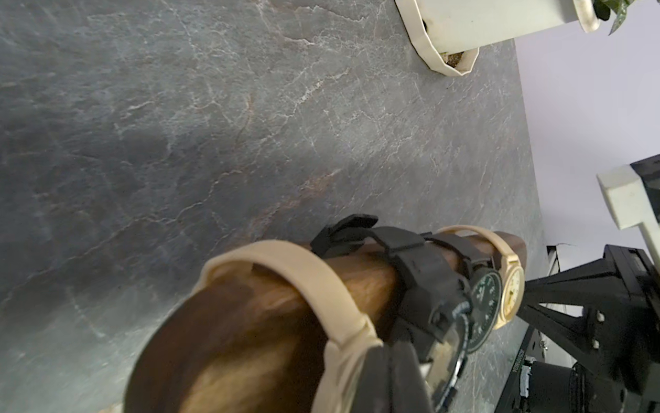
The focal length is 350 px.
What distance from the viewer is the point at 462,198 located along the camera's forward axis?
0.371 m

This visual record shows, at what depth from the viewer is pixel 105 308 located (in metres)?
0.150

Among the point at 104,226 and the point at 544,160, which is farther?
the point at 544,160

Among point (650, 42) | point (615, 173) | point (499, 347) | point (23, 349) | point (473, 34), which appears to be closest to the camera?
point (23, 349)

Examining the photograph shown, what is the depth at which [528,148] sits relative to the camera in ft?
1.889

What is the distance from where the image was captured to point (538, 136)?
23.79 inches

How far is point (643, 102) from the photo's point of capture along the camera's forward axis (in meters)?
0.496

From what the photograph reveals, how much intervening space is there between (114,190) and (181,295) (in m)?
0.049

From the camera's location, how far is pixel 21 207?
133 millimetres

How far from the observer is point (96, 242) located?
5.80 inches

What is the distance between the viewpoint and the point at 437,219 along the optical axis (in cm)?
33.1

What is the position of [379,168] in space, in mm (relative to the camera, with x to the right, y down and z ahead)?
(40, -28, 269)

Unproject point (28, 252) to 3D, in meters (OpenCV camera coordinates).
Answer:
(-0.098, 0.013, 0.135)

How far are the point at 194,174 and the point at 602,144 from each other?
66.1 cm

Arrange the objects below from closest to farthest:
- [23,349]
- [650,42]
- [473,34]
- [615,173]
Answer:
[23,349] → [615,173] → [473,34] → [650,42]

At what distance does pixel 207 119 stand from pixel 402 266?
0.114 meters

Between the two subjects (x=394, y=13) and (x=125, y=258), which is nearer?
(x=125, y=258)

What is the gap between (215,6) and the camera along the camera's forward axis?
179mm

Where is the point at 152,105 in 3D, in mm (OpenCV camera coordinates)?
(-74, -41, 160)

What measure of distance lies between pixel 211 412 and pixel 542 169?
2.266 feet

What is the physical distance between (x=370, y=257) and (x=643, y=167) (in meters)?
0.168

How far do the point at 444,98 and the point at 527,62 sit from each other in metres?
0.354

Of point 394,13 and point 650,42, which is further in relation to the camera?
point 650,42
